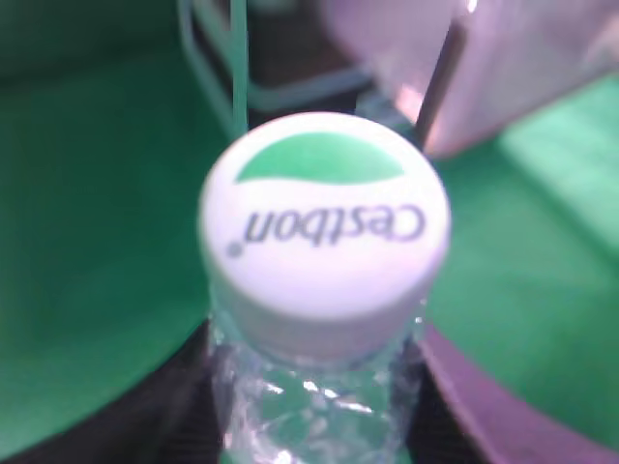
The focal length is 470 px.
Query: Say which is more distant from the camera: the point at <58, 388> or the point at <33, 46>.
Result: point at <33, 46>
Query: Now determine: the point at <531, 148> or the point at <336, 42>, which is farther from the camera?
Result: point at <531, 148>
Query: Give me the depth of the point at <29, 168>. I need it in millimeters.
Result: 493
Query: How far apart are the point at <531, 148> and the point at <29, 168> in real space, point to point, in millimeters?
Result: 569
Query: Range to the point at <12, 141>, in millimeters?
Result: 510
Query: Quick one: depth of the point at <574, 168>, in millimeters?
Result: 575
